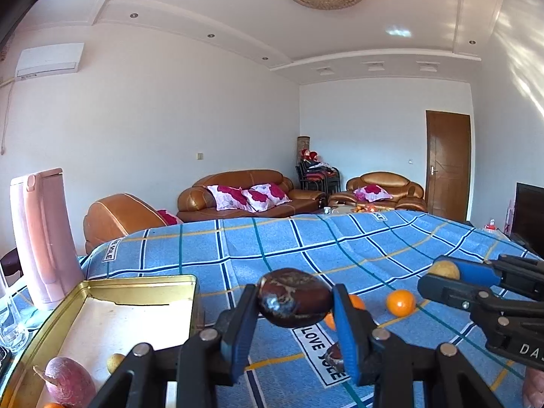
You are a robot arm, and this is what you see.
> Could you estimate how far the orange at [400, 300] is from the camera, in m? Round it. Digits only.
0.26
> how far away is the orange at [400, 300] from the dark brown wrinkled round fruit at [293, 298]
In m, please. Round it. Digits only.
0.21
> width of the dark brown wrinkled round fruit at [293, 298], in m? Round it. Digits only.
0.04
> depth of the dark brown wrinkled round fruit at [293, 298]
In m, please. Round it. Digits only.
0.10
